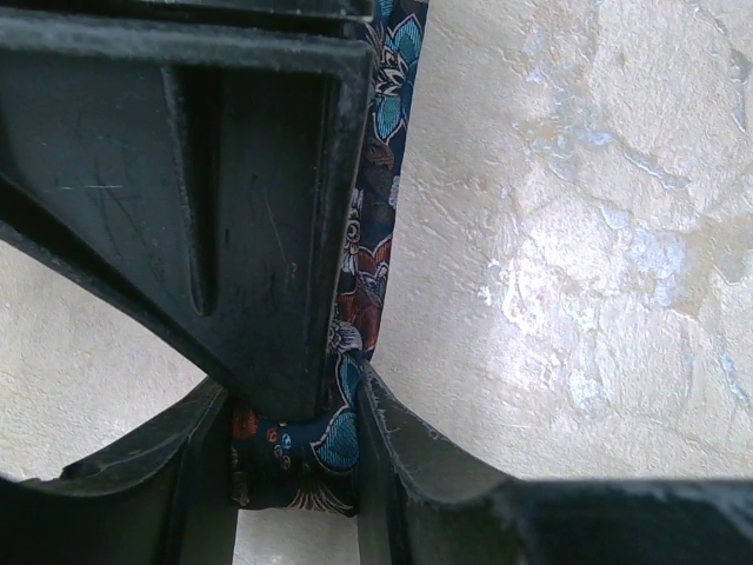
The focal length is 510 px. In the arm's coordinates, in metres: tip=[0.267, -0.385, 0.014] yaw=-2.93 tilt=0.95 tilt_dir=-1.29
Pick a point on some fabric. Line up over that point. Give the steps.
Fabric: at (292, 456)
Where the gripper would land: (304, 367)
Error right in the image ≈ 0.001 m
Error up in the image ≈ -0.021 m
Image right, in the arm's axes = (cos(yaw), sin(yaw)) = (cos(-2.93), sin(-2.93)) = (-0.978, -0.210)
Image up, in the arm's axes = (-sin(yaw), cos(yaw)) = (0.210, -0.978)
Move = error right × image right + error up × image up = 0.001 × (-0.978, -0.210) + (-0.021) × (0.210, -0.978) = (-0.005, 0.020) m
Target = tip + move = (0.267, -0.385) + (-0.005, 0.020) = (0.262, -0.365) m
Length of the move = √((-0.005)² + 0.020²) = 0.021 m
Lined up already (within 0.02 m)? 0.021 ≥ 0.02, so no
